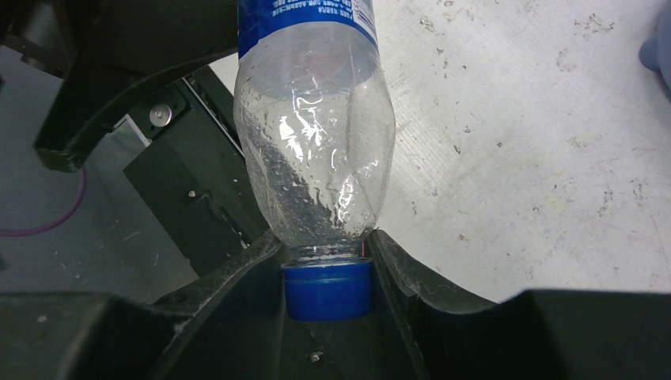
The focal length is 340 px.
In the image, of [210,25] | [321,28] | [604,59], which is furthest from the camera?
[604,59]

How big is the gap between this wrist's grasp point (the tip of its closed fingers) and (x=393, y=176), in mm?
249

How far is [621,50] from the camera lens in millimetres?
355

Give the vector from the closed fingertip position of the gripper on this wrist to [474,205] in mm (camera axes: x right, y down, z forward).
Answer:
(156, -1, 221)

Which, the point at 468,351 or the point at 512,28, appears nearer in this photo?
the point at 468,351

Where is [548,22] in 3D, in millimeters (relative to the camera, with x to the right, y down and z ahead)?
(233, -180, 367)

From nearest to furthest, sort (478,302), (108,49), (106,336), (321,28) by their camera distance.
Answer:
(106,336)
(478,302)
(321,28)
(108,49)

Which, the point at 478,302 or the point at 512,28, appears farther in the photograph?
the point at 512,28

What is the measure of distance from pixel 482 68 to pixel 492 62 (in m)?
0.013

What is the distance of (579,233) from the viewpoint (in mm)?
353

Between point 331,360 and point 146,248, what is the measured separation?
0.863ft

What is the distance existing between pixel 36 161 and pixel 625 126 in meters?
0.713

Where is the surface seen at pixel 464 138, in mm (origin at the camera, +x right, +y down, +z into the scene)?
(144, -55, 375)

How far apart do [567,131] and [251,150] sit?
1.220 feet

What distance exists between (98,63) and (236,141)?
0.292 m

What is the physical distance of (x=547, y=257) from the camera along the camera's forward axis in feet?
1.171

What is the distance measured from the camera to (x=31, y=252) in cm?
45.0

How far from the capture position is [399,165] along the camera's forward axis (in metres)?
0.385

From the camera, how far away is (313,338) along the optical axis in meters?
0.389

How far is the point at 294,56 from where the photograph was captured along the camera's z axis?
10.9 centimetres

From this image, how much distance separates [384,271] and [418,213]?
11.64 inches

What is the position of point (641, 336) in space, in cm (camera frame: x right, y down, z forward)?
(2.8, 1.3, 3.1)

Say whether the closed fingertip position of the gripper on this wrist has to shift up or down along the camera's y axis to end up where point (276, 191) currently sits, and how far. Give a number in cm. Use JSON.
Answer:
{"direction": "up", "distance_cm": 1.8}

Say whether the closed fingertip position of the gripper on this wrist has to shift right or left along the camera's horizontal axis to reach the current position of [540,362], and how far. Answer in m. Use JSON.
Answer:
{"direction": "right", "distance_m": 0.022}

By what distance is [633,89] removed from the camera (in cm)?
35.1

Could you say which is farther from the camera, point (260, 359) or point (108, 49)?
point (108, 49)

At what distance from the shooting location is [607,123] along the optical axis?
1.161 feet
